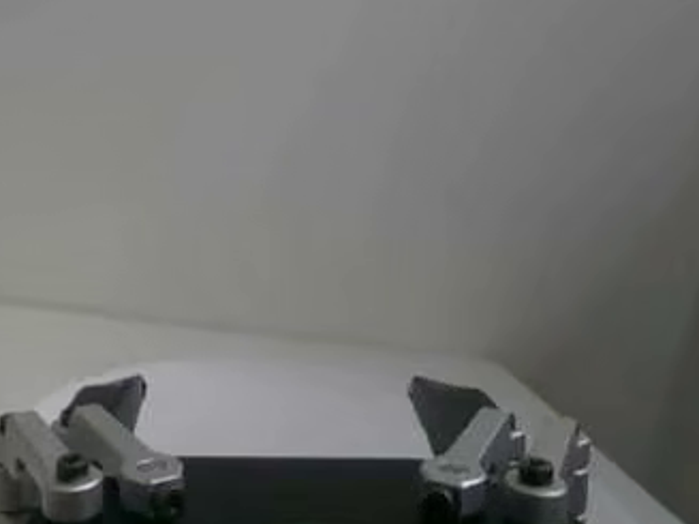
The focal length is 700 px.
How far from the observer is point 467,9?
2.167ft

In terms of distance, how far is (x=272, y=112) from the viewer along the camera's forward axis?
0.645 m

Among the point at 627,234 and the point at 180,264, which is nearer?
the point at 180,264

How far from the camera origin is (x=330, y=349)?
0.680 metres

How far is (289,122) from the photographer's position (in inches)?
25.60

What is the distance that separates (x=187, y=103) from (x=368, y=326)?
28.1 cm

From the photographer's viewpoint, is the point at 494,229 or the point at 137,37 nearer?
the point at 137,37

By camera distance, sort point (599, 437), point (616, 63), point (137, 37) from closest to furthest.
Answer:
point (137, 37), point (616, 63), point (599, 437)

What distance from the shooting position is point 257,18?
24.55 inches

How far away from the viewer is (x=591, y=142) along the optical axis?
2.350 feet

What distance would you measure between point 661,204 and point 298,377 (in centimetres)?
44.9

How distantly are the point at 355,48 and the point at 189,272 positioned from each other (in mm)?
263

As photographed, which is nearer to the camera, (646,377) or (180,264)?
(180,264)

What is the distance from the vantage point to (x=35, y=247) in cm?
62.7

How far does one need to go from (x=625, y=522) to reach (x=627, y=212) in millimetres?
429

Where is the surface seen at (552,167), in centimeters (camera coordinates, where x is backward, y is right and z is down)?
(-71.4, 19.4, -9.3)

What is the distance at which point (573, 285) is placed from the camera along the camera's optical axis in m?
0.748

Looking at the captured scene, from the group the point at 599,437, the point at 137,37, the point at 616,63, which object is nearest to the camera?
the point at 137,37

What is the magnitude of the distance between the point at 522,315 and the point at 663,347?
15.9 cm

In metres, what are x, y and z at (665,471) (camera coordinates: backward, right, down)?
(-0.819, 0.334, 0.224)

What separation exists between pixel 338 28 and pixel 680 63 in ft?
1.103

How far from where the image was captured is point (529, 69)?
68.6 cm

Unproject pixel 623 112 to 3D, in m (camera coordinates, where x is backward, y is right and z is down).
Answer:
(-0.716, 0.262, -0.146)
